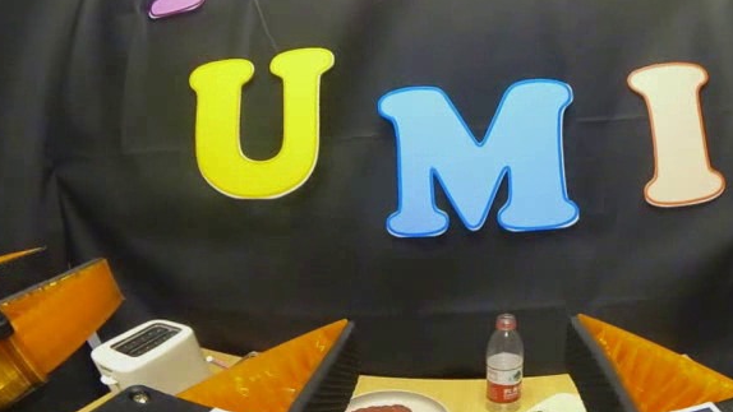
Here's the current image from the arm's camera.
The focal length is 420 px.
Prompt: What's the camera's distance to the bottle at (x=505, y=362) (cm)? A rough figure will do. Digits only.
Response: 60

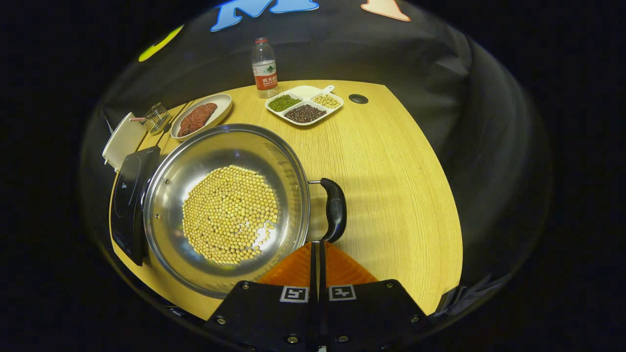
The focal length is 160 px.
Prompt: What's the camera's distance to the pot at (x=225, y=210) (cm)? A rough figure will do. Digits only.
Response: 21

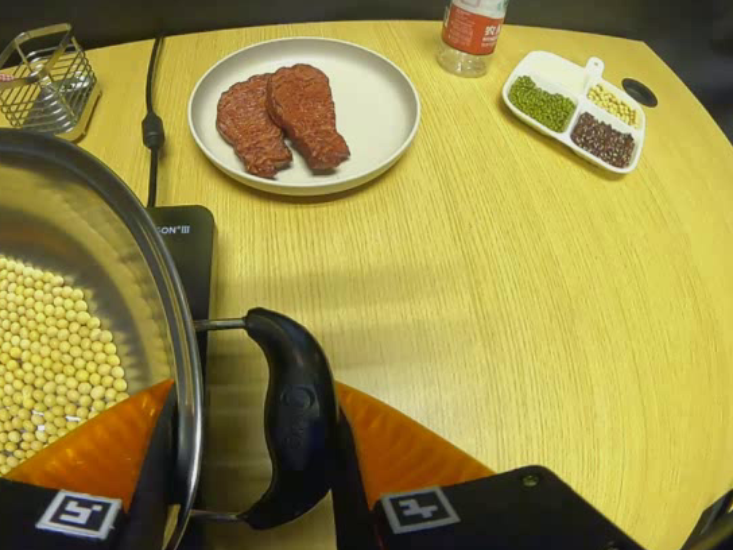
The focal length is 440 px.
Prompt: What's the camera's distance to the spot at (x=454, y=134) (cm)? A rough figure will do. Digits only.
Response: 39

